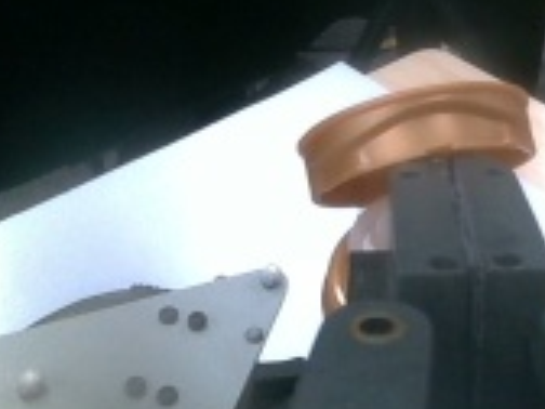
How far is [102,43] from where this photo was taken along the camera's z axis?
1.028 m

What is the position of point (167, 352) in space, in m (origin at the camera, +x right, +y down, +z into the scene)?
(-0.023, 0.033, 0.167)

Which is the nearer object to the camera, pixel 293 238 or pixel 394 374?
pixel 394 374

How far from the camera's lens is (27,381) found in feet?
0.514

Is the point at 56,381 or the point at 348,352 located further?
the point at 56,381

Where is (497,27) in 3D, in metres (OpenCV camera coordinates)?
(0.451, -0.355, 1.351)

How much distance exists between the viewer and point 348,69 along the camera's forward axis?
60.4 centimetres

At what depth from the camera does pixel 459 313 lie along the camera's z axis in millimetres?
79

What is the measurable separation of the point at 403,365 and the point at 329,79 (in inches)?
21.62

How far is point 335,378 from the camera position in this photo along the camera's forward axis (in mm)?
63

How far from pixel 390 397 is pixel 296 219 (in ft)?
1.369

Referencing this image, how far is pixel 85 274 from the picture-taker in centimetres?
47.8

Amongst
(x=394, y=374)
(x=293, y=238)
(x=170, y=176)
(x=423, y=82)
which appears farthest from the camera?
(x=423, y=82)

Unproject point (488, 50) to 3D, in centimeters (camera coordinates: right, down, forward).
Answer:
(43.8, -31.3, 137.5)

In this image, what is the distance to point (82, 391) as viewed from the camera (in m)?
0.158

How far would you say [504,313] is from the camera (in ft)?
0.257

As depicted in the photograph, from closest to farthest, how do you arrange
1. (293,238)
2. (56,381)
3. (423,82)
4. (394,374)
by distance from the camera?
(394,374) → (56,381) → (293,238) → (423,82)

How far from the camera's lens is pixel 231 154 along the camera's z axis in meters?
0.545

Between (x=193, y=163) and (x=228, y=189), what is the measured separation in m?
0.046

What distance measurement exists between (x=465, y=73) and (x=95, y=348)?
51.4 centimetres

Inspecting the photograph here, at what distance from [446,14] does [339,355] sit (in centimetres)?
129.6

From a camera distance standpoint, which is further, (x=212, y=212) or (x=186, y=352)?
(x=212, y=212)

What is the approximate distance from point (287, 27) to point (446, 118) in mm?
1061
